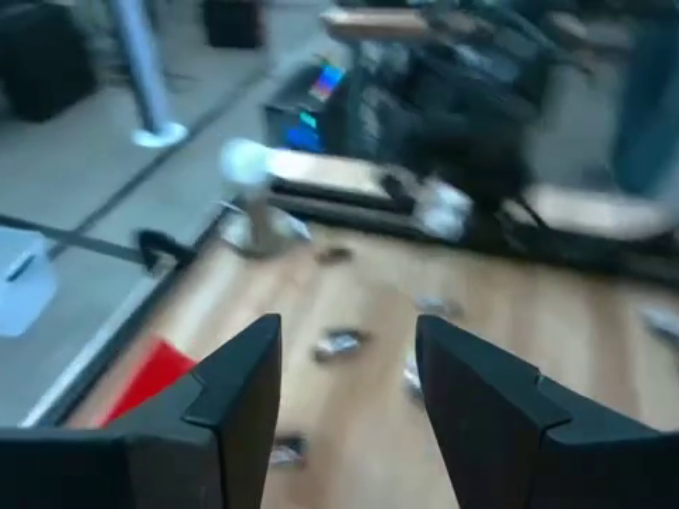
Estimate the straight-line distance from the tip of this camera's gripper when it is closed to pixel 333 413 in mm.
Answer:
380

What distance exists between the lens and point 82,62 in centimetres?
310.9

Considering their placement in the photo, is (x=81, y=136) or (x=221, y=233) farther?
(x=81, y=136)

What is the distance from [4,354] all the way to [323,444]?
1.652m

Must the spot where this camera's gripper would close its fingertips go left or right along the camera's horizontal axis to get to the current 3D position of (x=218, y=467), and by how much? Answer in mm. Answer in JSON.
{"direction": "left", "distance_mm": 19}

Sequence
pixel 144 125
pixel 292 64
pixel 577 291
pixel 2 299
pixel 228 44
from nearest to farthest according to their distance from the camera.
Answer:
1. pixel 577 291
2. pixel 2 299
3. pixel 144 125
4. pixel 292 64
5. pixel 228 44

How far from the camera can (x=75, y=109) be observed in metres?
3.102

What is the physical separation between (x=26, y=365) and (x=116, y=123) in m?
1.909

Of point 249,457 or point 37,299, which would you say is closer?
point 249,457

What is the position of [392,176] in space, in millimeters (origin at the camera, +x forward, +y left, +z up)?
(454, -51, 77)

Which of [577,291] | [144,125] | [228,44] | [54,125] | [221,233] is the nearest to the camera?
[577,291]

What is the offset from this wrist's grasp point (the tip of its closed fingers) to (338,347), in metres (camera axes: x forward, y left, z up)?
(0.414, 0.005, -0.086)

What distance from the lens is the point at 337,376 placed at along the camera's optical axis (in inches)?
19.49

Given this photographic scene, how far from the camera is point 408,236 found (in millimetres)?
658

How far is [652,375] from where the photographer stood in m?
0.490

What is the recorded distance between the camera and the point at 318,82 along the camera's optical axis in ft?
6.294

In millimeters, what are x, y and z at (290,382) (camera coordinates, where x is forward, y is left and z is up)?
(490, 53, -138)

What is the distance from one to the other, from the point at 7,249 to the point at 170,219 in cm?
67.2

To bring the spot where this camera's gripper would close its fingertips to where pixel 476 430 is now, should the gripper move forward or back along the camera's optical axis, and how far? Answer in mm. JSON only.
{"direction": "back", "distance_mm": 32}

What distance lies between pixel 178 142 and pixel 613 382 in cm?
269.9

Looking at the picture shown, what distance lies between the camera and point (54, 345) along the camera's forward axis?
1.595 metres

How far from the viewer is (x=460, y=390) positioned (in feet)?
0.272

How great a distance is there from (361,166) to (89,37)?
3.324 m

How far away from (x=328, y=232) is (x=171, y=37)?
4.238 meters

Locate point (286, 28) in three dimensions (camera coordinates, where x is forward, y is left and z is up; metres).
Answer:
(3.913, 0.458, 1.936)

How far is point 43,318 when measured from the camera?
1.694 m
